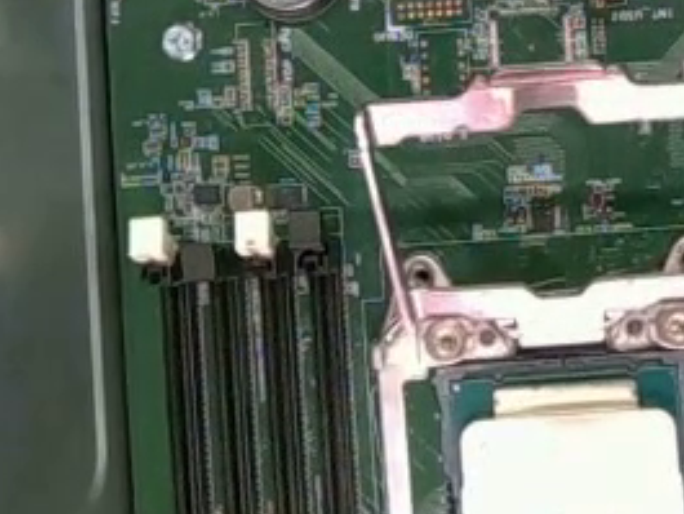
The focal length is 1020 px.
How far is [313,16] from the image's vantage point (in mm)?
213

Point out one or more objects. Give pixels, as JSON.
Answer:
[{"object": "cpu cover", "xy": [551, 99]}]

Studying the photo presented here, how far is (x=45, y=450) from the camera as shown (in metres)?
0.20

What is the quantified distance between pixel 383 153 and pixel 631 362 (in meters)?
0.07

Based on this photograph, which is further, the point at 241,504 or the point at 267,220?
the point at 241,504

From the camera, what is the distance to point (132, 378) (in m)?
0.22

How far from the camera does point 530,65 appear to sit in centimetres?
20.3

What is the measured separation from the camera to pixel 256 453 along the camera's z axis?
22.0cm

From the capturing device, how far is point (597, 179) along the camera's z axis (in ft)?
0.67

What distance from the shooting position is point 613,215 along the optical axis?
0.671 feet

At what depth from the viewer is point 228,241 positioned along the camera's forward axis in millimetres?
219

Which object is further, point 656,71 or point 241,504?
point 241,504

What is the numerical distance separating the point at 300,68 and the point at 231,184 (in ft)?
0.09

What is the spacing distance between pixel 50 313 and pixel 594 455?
0.351 feet

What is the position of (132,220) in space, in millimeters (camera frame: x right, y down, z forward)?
(-39, -7, 205)

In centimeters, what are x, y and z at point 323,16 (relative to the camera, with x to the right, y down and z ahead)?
(-0.4, -5.0, 21.3)

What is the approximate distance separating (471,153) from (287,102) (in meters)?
0.04
